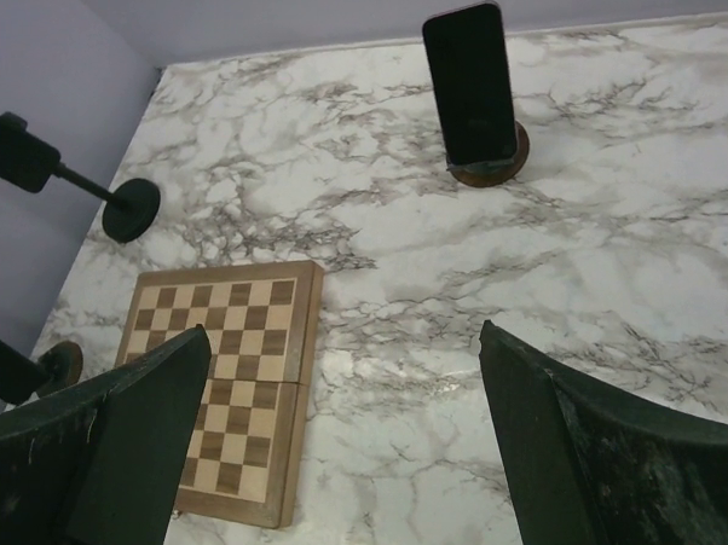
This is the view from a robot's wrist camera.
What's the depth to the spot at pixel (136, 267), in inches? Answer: 28.3 inches
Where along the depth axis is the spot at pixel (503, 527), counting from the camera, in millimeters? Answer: 408 millimeters
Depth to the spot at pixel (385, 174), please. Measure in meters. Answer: 0.592 meters
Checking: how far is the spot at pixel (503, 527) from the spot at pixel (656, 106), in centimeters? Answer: 43.9 centimeters
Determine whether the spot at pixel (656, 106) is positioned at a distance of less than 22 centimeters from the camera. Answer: No
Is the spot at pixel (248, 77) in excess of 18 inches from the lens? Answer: Yes
